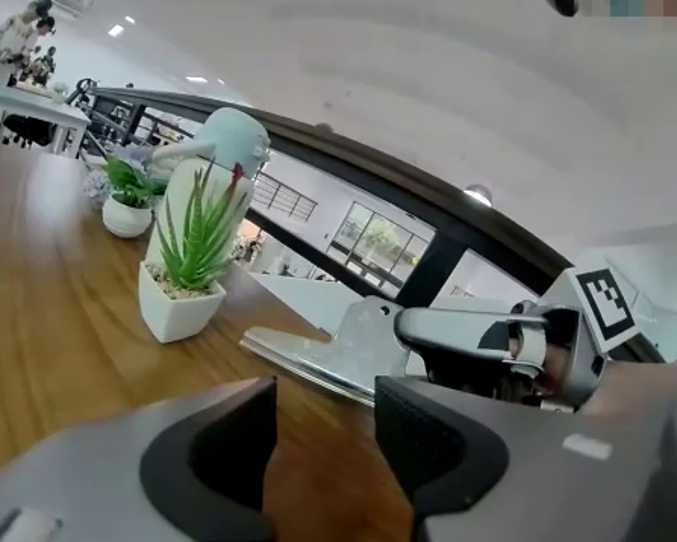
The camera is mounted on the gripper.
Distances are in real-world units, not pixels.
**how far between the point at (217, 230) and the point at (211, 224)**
roughly 0.6 cm

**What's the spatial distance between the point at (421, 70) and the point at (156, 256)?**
roughly 381.1 cm

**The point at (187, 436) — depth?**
roughly 4.8 cm

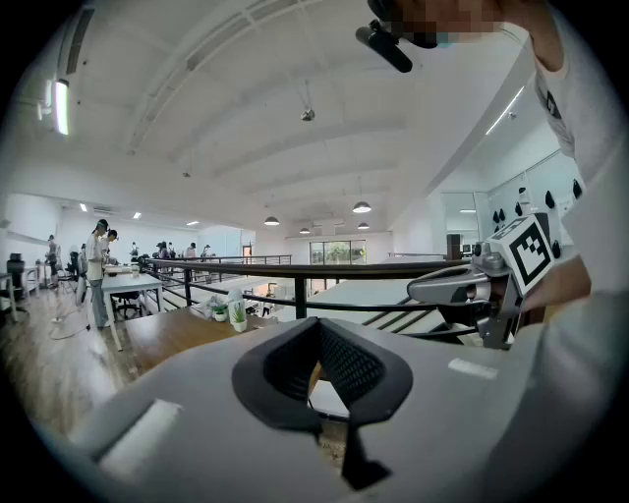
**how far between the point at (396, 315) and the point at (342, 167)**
roughly 363.1 cm

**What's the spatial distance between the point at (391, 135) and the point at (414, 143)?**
roughly 54.9 cm

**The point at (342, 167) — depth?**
roughly 359.3 cm

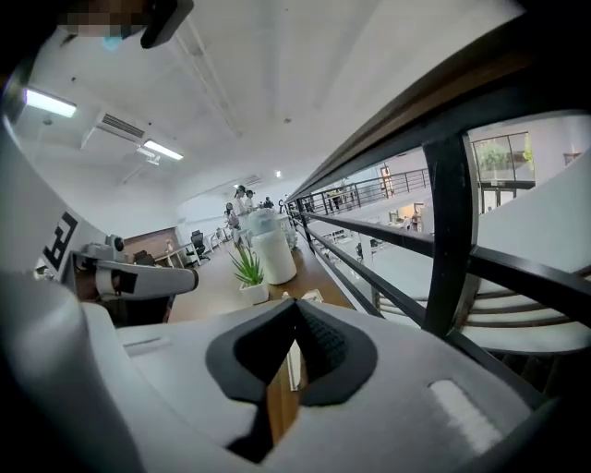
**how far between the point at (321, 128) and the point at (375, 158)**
roughly 428.7 cm

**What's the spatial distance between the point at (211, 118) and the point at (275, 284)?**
roughly 390.5 cm

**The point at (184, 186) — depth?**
roughly 374.2 cm

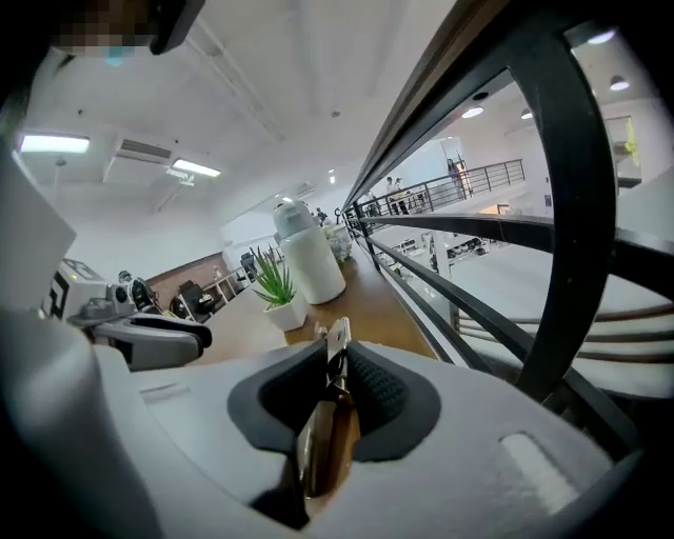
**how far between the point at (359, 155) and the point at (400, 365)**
roughly 438.4 cm

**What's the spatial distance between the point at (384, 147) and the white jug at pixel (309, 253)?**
roughly 29.6 cm

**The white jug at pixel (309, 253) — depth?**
roughly 24.2 cm

